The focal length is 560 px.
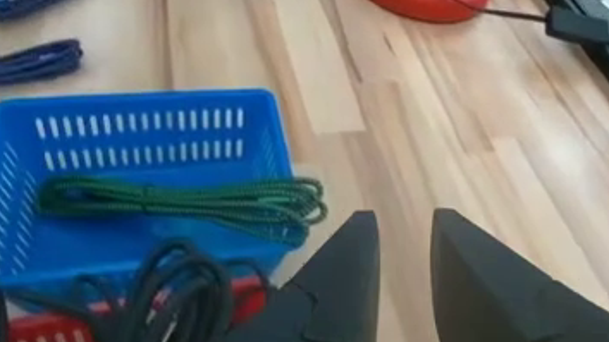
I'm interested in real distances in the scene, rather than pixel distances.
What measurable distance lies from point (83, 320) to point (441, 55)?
36.4cm

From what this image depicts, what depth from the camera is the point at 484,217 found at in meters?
0.38

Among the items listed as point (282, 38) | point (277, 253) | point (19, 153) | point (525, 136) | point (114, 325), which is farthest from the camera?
point (282, 38)

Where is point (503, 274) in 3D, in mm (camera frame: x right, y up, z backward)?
(27, -14, -75)

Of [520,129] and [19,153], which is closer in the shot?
[19,153]

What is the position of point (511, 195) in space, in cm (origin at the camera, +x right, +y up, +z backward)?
(15.0, -1.7, -39.2)

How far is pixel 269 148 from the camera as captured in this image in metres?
0.33

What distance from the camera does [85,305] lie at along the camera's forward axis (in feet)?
0.80

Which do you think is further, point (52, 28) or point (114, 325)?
point (52, 28)

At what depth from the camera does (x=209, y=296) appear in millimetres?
210

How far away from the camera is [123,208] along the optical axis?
310mm

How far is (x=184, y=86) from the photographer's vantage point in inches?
16.55

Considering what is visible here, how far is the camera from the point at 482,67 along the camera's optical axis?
1.578ft

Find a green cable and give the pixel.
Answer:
(183, 198)

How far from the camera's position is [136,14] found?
46.5cm

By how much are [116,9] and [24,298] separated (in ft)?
0.97

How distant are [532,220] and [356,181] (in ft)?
0.41

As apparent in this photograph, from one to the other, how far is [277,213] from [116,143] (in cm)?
12.6
